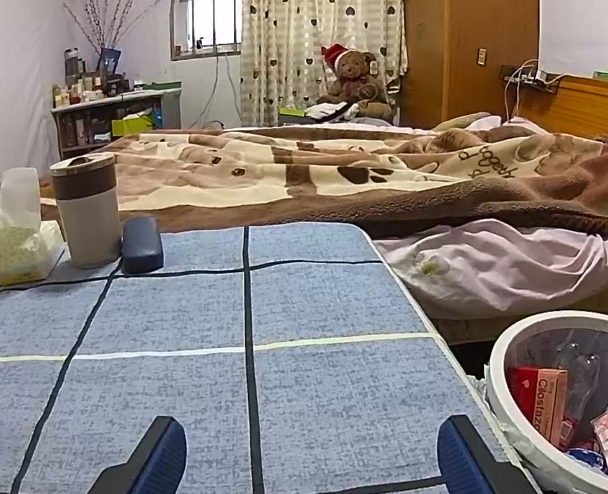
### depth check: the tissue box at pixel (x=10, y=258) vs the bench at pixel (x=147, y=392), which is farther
the tissue box

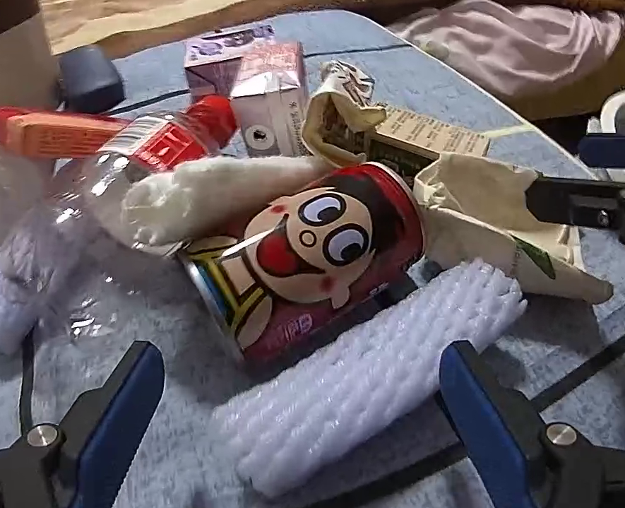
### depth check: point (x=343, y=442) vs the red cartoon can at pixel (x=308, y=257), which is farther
the red cartoon can at pixel (x=308, y=257)

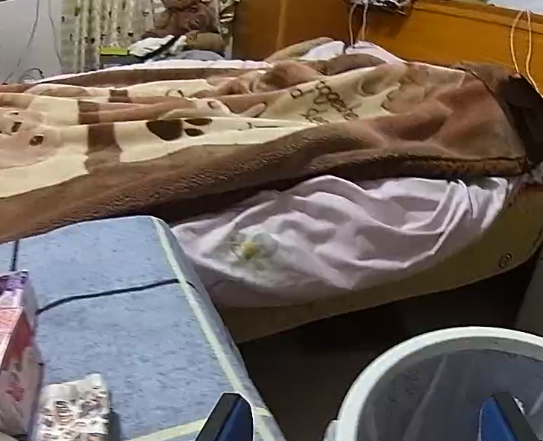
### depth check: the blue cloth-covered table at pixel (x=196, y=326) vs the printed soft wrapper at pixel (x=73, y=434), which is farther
the blue cloth-covered table

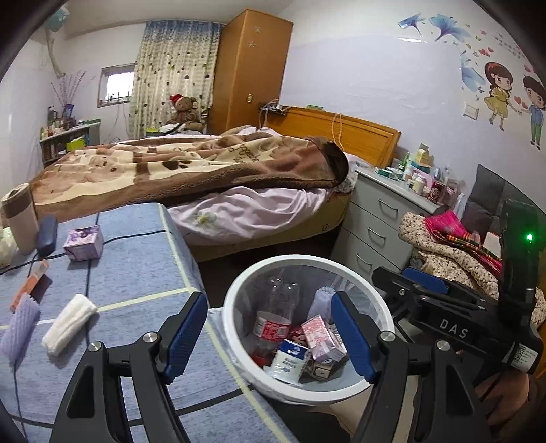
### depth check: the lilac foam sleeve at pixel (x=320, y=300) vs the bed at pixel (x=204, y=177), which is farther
the bed

